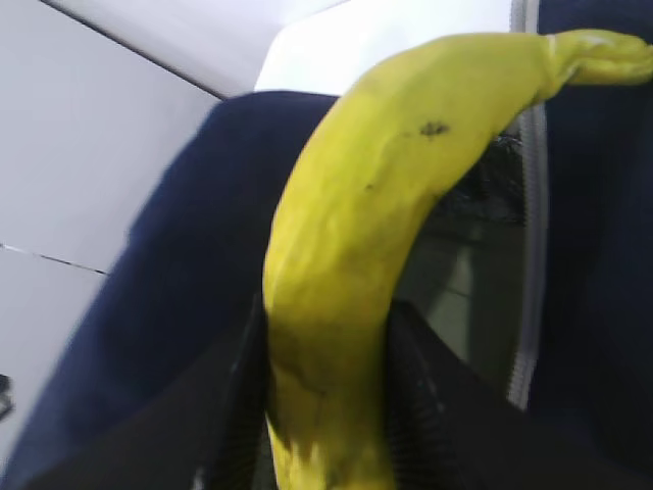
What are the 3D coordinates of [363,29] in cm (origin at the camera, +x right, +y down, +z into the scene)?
(3.7, -21.1, 53.9)

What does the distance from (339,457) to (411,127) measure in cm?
6.7

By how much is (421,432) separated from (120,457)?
4.3 cm

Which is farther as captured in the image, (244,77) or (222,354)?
(244,77)

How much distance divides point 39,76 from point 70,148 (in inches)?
4.80

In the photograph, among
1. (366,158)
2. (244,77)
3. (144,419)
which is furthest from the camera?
(244,77)

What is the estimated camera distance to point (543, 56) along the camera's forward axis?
0.11 meters

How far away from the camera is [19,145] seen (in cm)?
80.2

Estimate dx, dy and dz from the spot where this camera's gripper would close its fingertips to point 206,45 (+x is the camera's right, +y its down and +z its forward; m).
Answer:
(-0.200, -0.323, 0.708)

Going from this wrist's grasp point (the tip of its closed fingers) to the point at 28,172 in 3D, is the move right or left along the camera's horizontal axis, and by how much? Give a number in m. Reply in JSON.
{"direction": "left", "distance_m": 0.481}

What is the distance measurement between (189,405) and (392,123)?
62 millimetres

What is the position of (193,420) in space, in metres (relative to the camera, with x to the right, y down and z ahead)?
(-0.019, 0.027, 0.071)

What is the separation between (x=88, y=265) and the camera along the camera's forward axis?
34.34 inches

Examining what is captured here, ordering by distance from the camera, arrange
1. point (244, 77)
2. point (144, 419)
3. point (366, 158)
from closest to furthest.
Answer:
point (144, 419) < point (366, 158) < point (244, 77)

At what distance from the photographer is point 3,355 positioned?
0.79 metres

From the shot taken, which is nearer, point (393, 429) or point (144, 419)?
point (144, 419)

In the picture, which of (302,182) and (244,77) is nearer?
(302,182)

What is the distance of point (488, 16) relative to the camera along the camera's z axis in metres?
0.40

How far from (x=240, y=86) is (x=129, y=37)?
20.5 cm

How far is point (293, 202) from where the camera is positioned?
0.331 feet

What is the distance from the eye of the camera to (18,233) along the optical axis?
80.3 cm

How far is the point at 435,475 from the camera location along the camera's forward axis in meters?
0.07

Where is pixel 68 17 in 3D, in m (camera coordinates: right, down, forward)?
(-0.435, -0.349, 0.845)

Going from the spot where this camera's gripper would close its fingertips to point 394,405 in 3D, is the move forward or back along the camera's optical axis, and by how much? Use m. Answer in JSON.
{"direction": "back", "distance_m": 0.022}

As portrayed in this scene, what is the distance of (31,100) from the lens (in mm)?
811

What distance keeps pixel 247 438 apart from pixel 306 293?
27 millimetres

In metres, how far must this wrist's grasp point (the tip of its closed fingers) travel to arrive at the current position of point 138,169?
0.89
